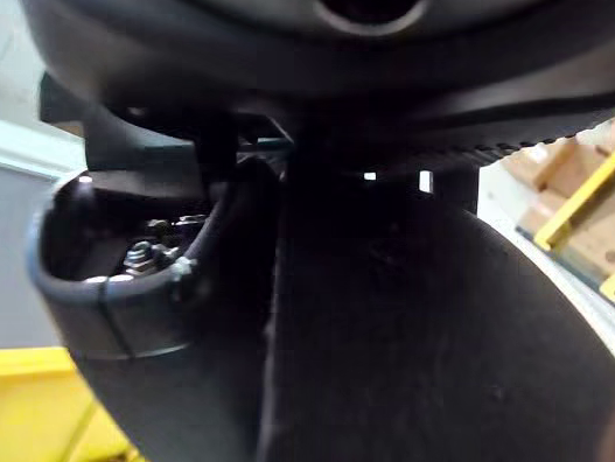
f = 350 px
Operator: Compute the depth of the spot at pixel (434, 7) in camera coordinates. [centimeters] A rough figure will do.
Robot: About 5 centimeters
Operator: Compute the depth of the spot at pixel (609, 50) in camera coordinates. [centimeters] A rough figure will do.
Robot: About 5 centimeters
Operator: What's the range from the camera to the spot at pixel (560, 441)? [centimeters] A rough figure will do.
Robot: About 5 centimeters
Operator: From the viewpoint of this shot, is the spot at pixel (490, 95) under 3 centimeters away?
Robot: No
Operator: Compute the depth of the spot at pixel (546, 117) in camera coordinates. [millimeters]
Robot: About 58 millimeters
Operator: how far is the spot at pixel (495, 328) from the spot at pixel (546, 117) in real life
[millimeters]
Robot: About 38 millimeters
